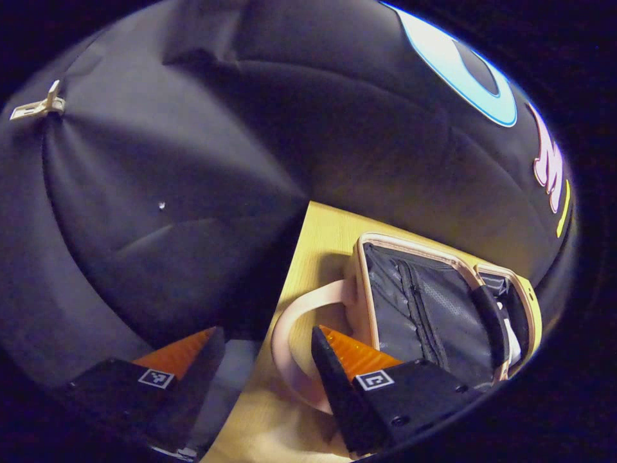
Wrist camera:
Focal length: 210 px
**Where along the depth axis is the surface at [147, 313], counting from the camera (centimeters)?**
Approximately 23.4 centimeters.

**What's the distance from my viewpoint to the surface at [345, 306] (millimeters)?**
221 millimeters from the camera.

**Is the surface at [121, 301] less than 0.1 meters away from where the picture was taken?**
No.

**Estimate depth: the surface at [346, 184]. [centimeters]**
38.5 centimeters from the camera.

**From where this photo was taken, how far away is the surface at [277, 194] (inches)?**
The surface at [277, 194] sits about 15.9 inches away.

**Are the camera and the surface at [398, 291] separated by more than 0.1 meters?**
Yes.

